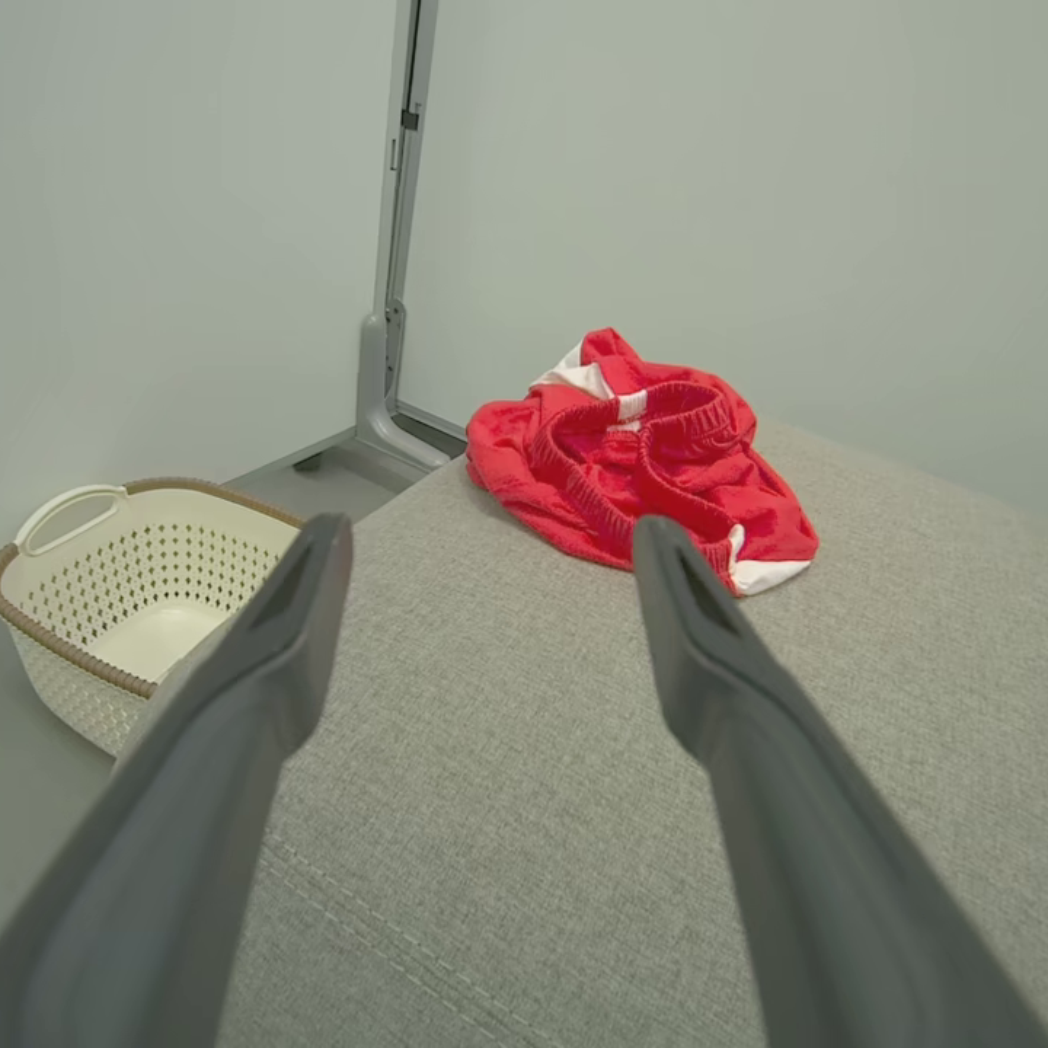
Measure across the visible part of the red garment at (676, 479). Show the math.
Real span ≈ 19.0 cm
Edge pixels: (503, 402), (817, 543)
Span in the image = sqrt((817 - 503)^2 + (543 - 402)^2) = 344 px
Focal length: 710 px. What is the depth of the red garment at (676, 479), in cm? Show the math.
Depth = focal length * real span / span in the image = 710 * 19.0 / 344 = 39.2 cm
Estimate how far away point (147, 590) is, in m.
0.739
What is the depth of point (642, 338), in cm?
90.8
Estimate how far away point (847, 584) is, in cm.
35.8
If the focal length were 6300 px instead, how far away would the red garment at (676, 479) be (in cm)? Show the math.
Depth = focal length * real span / span in the image = 6300 * 19.0 / 344 = 348.0 cm
